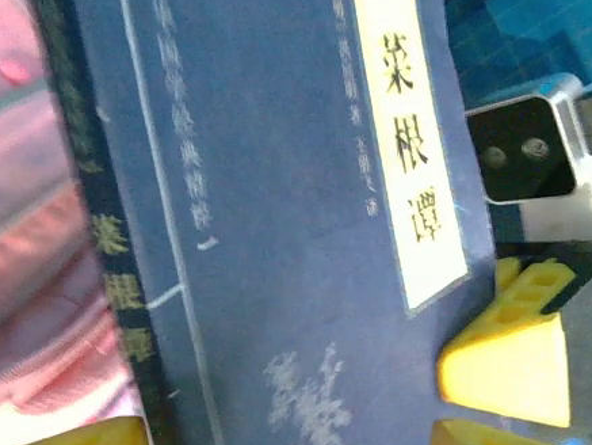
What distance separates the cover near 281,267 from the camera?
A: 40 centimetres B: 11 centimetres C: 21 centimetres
B
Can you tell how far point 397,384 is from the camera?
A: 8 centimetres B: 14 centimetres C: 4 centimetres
B
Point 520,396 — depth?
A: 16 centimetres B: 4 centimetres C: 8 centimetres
A
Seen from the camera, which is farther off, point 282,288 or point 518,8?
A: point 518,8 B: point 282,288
A
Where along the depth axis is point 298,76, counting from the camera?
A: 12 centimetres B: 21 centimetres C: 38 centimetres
A
